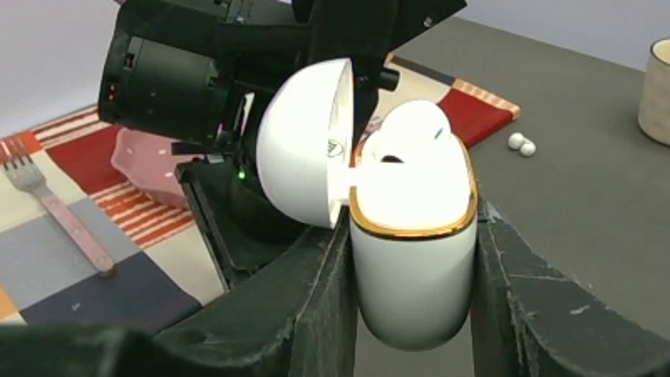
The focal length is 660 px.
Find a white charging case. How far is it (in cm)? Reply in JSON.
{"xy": [407, 183], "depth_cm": 11.1}
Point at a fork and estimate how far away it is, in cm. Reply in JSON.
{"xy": [27, 178], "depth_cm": 58.1}
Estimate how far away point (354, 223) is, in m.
0.11
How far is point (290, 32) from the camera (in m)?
0.28
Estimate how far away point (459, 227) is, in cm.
10.6
